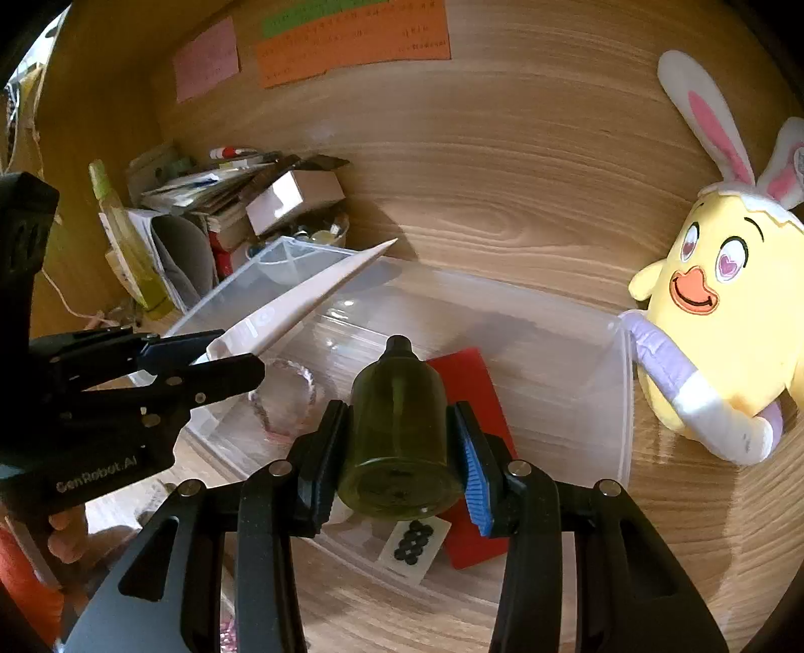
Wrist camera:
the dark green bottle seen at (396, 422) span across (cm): 3
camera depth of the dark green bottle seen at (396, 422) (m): 0.09
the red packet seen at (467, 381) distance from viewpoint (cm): 18
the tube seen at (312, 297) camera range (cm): 15
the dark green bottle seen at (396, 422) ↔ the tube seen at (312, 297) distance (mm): 88
